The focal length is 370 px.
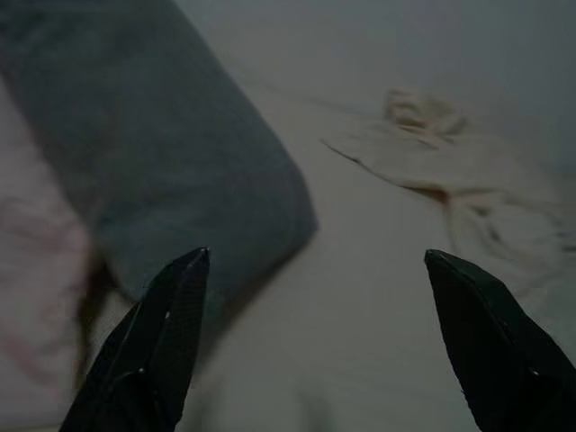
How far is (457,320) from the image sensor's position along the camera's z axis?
9.2cm

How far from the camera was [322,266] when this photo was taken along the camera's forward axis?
0.39 metres

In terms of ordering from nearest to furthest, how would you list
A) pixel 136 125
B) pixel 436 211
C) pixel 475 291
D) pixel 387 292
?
1. pixel 475 291
2. pixel 136 125
3. pixel 387 292
4. pixel 436 211

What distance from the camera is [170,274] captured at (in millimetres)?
90

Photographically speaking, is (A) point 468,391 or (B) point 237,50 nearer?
(A) point 468,391

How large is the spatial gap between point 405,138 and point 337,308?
1.686ft

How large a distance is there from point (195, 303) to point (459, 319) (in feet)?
0.22

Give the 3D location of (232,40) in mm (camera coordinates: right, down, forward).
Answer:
(-126, -383, 821)

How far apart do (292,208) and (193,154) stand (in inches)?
4.41

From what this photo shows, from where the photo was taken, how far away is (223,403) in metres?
0.25

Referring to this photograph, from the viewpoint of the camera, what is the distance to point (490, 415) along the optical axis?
76 mm

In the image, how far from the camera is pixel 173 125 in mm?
237

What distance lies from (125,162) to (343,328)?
23.2 centimetres

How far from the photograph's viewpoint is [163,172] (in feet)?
0.72

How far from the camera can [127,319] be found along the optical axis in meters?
0.08

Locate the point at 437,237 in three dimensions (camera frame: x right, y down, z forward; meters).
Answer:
(0.210, 0.038, 0.511)

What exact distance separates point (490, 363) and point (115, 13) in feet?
0.96

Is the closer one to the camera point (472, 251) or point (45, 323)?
point (45, 323)

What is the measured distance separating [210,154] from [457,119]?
70.9cm

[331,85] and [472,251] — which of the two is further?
[331,85]

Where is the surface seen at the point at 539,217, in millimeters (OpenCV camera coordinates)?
(367, 11, 531)

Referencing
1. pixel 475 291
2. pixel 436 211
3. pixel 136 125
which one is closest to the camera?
pixel 475 291

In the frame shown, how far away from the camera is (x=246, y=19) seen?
803mm
